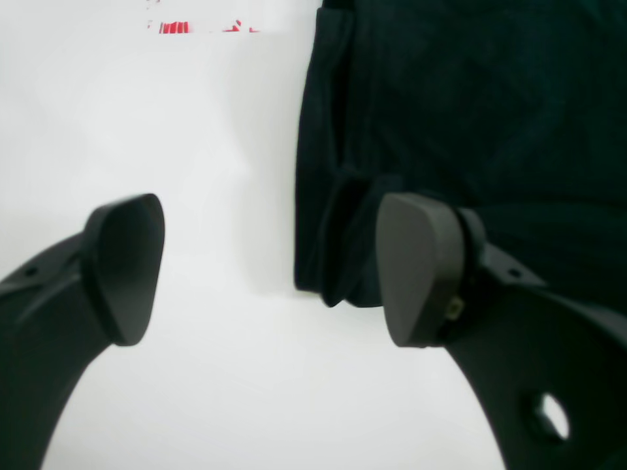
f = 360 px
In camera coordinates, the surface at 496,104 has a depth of 0.25 m.
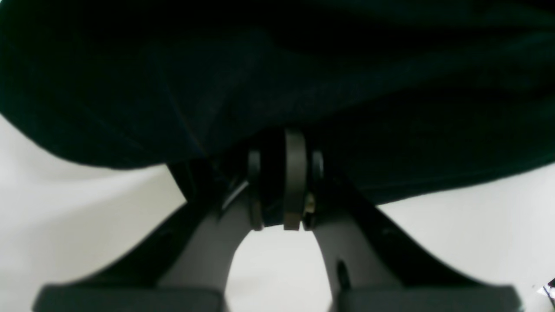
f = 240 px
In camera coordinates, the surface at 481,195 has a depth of 0.13 m.
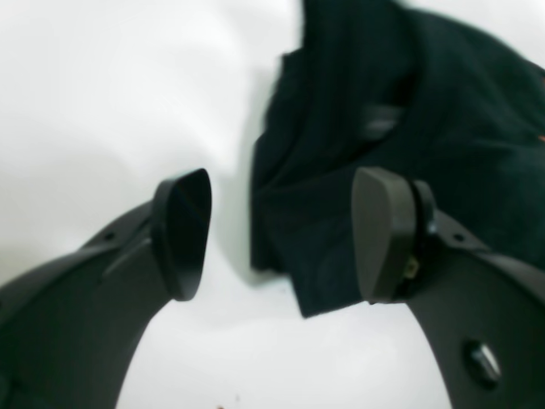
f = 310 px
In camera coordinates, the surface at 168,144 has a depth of 0.20 m.
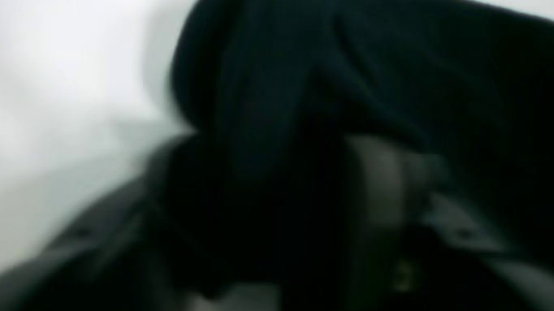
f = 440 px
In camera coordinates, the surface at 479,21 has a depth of 0.12 m.
